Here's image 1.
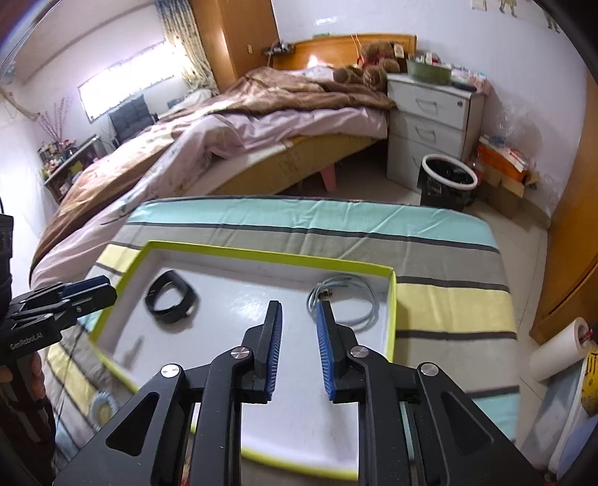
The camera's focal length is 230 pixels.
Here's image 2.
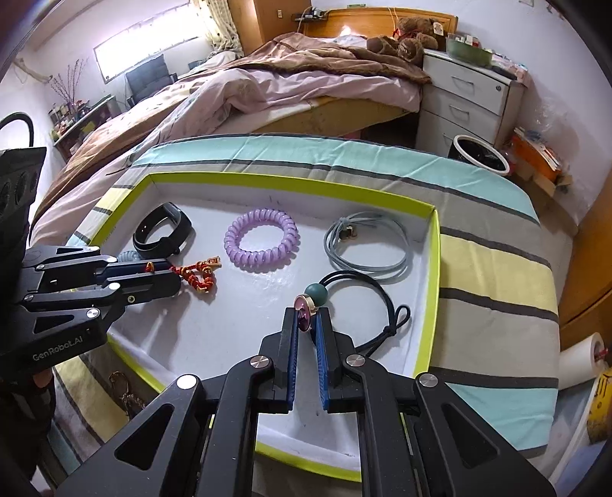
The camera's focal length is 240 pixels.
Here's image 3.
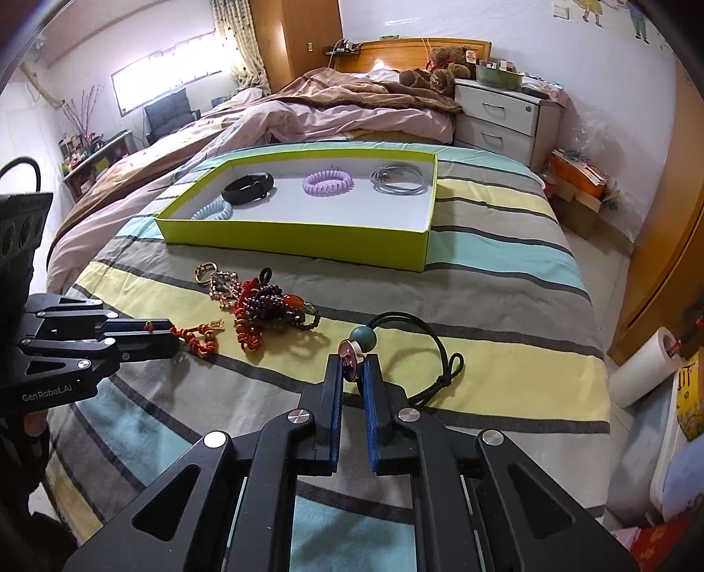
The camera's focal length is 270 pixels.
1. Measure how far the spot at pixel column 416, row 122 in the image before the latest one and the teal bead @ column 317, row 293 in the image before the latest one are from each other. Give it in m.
Looks like 1.304 metres.
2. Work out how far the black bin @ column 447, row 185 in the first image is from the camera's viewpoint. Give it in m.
0.663 metres from the camera.
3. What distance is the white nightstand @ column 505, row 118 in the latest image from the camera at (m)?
The white nightstand @ column 505, row 118 in the latest image sits about 0.774 metres away.
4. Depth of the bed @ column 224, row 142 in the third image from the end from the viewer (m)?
It's roughly 0.654 metres from the lens.
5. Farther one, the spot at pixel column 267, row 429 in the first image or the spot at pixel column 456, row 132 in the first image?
Probably the spot at pixel column 456, row 132 in the first image.
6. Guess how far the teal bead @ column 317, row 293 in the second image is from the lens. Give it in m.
Maybe 0.130 metres.
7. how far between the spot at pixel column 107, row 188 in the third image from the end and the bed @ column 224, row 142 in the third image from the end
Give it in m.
The distance is about 0.466 metres.
